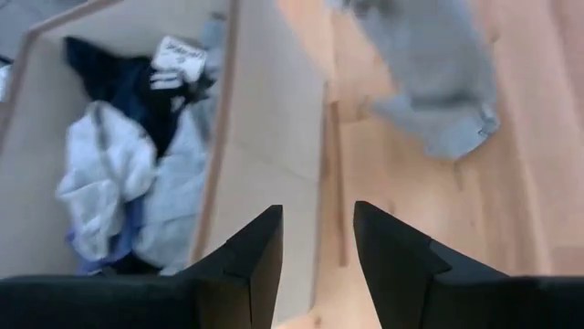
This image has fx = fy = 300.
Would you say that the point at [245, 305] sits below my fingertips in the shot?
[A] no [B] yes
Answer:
B
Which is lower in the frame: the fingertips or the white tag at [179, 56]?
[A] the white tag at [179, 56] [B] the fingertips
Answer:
B
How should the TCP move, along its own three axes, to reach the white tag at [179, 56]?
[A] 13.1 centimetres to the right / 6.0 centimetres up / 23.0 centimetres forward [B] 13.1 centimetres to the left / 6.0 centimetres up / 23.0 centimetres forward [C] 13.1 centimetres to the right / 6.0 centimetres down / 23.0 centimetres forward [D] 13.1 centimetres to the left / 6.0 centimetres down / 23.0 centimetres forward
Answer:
B
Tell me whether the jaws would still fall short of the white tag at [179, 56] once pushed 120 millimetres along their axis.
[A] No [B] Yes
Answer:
B
